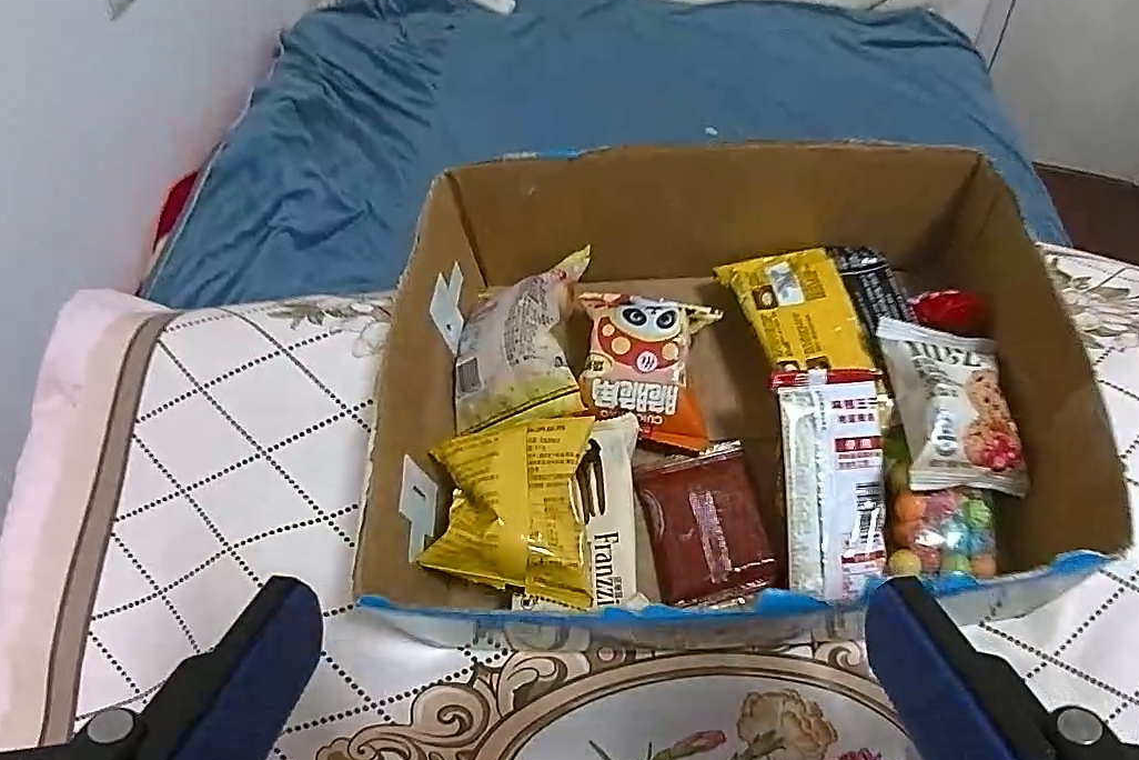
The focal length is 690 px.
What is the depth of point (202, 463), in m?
0.37
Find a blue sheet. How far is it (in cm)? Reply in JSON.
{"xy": [403, 81], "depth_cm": 112.5}
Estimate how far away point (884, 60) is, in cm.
118.8
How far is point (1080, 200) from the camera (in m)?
1.69
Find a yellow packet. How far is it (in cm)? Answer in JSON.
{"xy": [514, 532], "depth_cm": 30.0}
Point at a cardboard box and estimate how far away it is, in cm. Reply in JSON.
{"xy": [662, 217], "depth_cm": 39.9}
